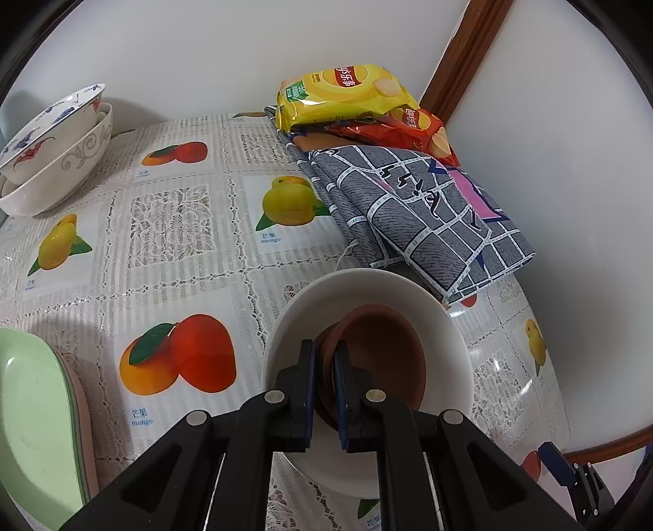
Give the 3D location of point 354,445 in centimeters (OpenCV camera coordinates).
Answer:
(1.0, 4.9, 6.5)

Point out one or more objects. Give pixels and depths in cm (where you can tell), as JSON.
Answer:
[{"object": "blue-and-red painted white bowl", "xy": [45, 122]}, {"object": "red crisp packet", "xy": [399, 130], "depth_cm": 29.3}, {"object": "folded grey checked cloth", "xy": [416, 220], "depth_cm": 17.8}, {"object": "yellow crisp packet", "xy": [339, 98], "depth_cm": 24.8}, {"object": "pale green oblong plate", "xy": [29, 416]}]

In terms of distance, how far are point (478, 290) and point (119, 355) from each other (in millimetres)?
329

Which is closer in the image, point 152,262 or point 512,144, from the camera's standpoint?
point 152,262

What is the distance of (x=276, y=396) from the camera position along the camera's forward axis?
0.252ft

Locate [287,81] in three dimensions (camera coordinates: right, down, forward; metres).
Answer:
(-0.050, -0.287, 0.268)

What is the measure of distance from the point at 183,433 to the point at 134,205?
22.3 centimetres

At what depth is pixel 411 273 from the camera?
21.8cm

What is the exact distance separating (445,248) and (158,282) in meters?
0.22

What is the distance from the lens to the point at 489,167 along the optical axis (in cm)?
37.8

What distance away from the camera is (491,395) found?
7.18 inches

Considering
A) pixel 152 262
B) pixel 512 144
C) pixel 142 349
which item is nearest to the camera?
pixel 142 349

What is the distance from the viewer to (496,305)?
0.793 feet

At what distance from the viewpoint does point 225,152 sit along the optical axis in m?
0.25

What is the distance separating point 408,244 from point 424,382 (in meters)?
0.10

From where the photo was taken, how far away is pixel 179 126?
267 millimetres

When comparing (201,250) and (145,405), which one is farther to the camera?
(201,250)

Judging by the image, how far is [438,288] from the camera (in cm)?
16.1
